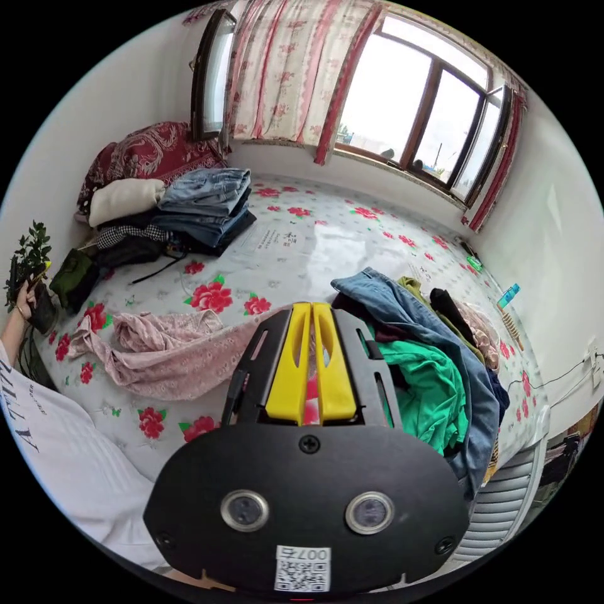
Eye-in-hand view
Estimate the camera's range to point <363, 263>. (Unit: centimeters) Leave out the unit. 83.0
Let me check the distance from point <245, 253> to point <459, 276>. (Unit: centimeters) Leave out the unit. 147.6
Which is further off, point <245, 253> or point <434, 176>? point <434, 176>
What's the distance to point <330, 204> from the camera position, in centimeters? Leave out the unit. 123.8
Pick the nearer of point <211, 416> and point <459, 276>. point <211, 416>
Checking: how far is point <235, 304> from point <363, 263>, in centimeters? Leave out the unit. 62.2
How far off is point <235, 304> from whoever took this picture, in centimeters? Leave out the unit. 57.2
